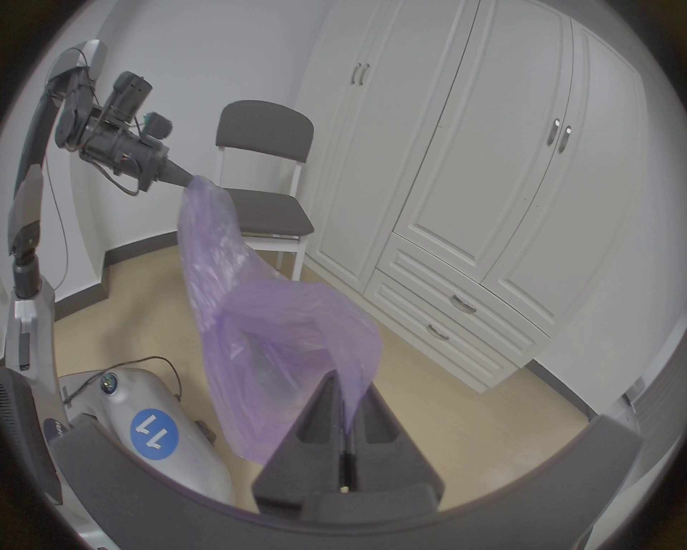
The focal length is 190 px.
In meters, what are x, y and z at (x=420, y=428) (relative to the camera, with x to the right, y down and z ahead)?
(0.283, 0.560, 0.531)

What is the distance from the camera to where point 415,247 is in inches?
27.69

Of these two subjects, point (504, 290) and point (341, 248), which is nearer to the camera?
point (504, 290)

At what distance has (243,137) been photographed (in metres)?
0.563

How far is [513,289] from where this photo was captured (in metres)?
0.519

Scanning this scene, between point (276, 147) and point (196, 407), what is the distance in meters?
0.961

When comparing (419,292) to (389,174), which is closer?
(389,174)

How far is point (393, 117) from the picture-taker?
0.570m

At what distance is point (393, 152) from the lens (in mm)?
628

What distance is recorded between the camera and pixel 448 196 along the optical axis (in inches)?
22.49

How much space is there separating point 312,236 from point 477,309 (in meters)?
0.877

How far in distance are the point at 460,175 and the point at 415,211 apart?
20.9cm

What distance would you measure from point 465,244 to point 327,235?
0.650 metres

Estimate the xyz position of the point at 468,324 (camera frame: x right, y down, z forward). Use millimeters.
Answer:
(510, 196, 652)

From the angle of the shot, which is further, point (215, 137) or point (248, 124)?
point (215, 137)

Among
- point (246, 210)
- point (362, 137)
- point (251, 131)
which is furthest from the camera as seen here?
point (362, 137)

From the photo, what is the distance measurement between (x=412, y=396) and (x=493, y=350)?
39.0 cm

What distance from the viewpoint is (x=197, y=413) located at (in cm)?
37.5

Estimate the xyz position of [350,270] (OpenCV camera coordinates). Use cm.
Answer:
(3.6, -2.9, 94.6)

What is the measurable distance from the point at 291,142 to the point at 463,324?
102.7 centimetres

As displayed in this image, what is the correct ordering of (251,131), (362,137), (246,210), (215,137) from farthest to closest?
1. (215,137)
2. (362,137)
3. (251,131)
4. (246,210)

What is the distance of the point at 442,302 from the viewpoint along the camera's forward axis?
27.53 inches

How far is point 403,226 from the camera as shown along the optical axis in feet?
2.328
